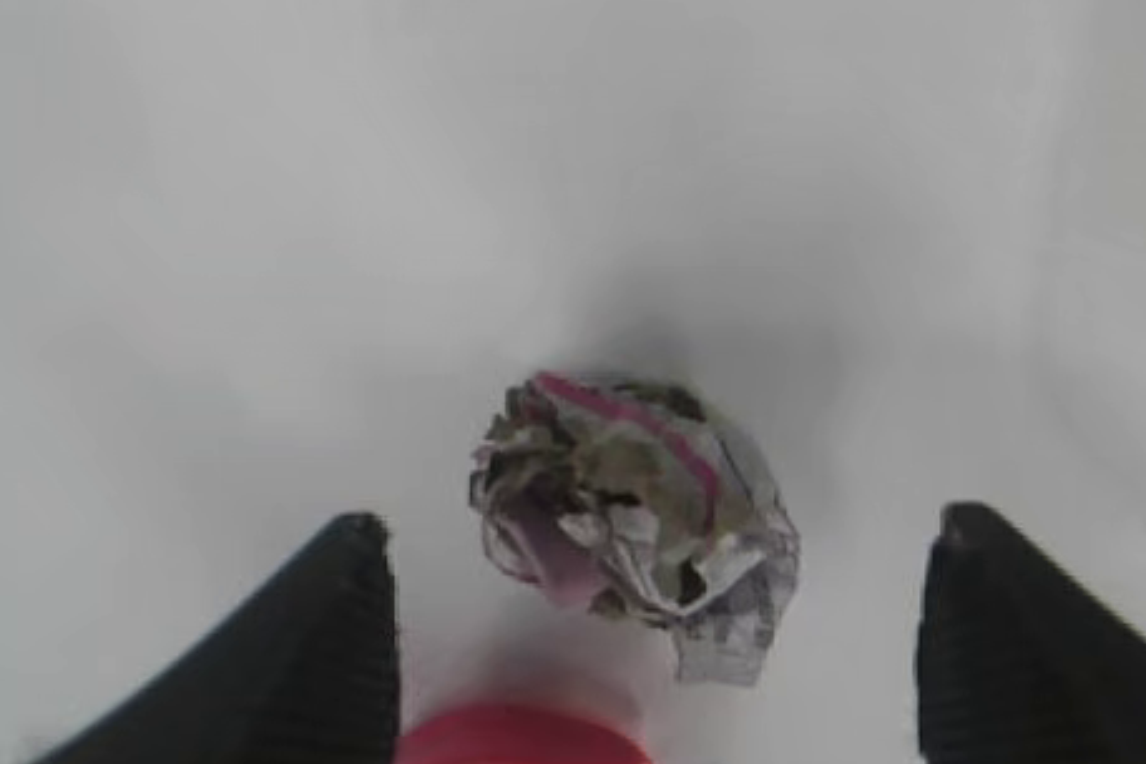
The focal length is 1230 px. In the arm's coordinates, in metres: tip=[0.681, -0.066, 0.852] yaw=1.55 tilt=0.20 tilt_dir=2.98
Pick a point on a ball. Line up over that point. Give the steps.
Ball: pixel (639, 523)
Spot straight below the gripper: (642, 440)
Gap right in the picture: about -0.001 m
Gap up in the picture: about -0.012 m
Picture right, in the arm's axes = (cos(yaw), sin(yaw)) = (cos(1.55), sin(1.55)) = (0.021, 1.000)
Picture up, in the arm's axes = (-sin(yaw), cos(yaw)) = (-1.000, 0.021)
Move = gap right * picture right + gap up * picture up = -0.001 * (0.021, 1.000) + (-0.012) * (-1.000, 0.021) = (0.012, -0.001) m
Target = tip + move = (0.681, -0.066) + (0.012, -0.001) = (0.693, -0.067) m
Length of the move = sqrt(0.012^2 + (-0.001)^2) = 0.012 m
Already lined up (within 0.02 m)? 0.012 < 0.02, so yes
